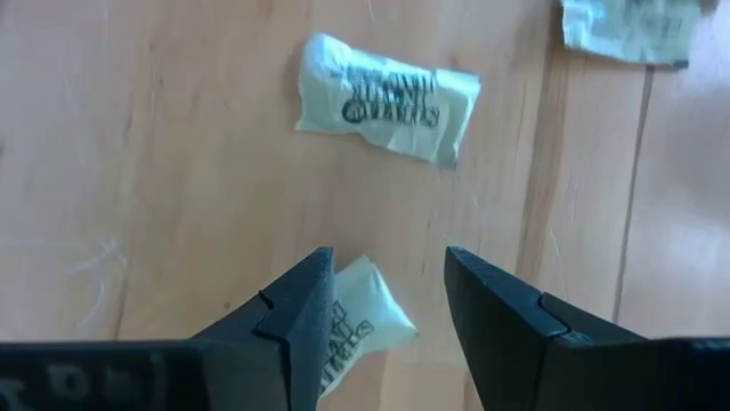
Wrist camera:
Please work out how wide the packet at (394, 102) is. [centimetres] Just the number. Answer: 2.9
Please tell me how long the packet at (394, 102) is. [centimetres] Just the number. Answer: 5.9
